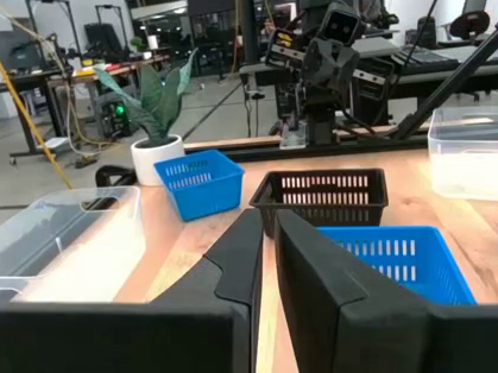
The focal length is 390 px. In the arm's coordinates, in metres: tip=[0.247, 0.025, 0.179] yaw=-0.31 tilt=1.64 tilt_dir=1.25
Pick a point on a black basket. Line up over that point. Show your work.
Black basket: pixel (354, 187)
Going straight down, the gripper lands: below the picture
Gap right in the picture ~ 0.134 m
Gap up in the picture ~ 0.383 m
Picture right, in the arm's axes = (cos(yaw), sin(yaw)) = (cos(-0.31), sin(-0.31)) = (0.952, -0.305)
Picture up, in the arm's axes = (-sin(yaw), cos(yaw)) = (0.305, 0.952)
Move = gap right * picture right + gap up * picture up = 0.134 * (0.952, -0.305) + 0.383 * (0.305, 0.952) = (0.244, 0.324) m
New position = tip + move = (0.247, 0.025) + (0.244, 0.324) = (0.491, 0.349) m
Distance to move = sqrt(0.244**2 + 0.324**2) = 0.406 m
Already lined up (within 0.02 m)? 0.406 >= 0.02, so no
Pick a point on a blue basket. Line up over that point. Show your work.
Blue basket: pixel (215, 181)
Going straight down, the gripper lands: below the picture
Gap right in the picture ~ -0.050 m
Gap up in the picture ~ 0.411 m
Picture right, in the arm's axes = (cos(yaw), sin(yaw)) = (cos(-0.31), sin(-0.31)) = (0.952, -0.305)
Picture up, in the arm's axes = (-sin(yaw), cos(yaw)) = (0.305, 0.952)
Move = gap right * picture right + gap up * picture up = -0.050 * (0.952, -0.305) + 0.411 * (0.305, 0.952) = (0.078, 0.407) m
New position = tip + move = (0.247, 0.025) + (0.078, 0.407) = (0.325, 0.432) m
Distance to move = sqrt(0.078**2 + 0.407**2) = 0.414 m
Already lined up (within 0.02 m)? 0.414 >= 0.02, so no
